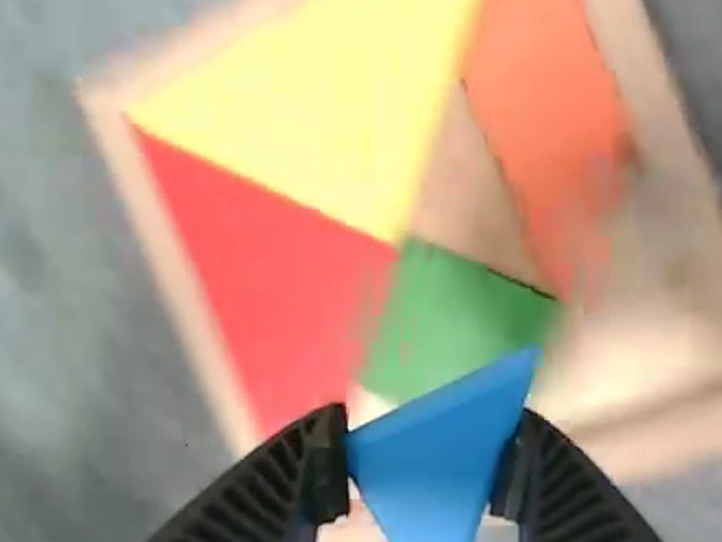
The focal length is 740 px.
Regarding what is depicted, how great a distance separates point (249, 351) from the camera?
17.7cm

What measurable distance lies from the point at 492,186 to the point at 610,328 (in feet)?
0.125

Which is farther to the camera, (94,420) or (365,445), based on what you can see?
(94,420)

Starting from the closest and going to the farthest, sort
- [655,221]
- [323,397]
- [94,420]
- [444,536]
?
[444,536] < [655,221] < [323,397] < [94,420]

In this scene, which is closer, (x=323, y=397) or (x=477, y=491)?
(x=477, y=491)

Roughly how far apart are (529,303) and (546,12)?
5.7cm

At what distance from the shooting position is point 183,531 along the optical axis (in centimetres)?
9.5

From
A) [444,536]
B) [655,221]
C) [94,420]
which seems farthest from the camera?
[94,420]

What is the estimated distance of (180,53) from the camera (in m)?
0.175

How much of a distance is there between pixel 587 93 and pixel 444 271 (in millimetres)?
45

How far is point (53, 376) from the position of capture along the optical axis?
0.207m

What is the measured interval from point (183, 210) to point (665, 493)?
12.5 cm

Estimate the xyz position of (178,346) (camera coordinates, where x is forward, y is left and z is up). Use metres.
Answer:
(0.192, 0.045, -0.019)

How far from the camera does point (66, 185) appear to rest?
0.198 metres

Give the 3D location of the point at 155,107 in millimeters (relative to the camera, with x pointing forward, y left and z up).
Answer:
(179, 46, 37)

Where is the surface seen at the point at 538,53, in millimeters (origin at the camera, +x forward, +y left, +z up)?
(145, -34, 42)

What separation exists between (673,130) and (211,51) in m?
0.100

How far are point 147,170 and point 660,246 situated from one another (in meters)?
0.117

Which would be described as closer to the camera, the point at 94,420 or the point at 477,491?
the point at 477,491

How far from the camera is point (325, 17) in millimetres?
161

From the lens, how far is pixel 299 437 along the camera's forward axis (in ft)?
0.389

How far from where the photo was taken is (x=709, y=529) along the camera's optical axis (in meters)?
0.147

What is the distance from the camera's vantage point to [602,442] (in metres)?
0.147
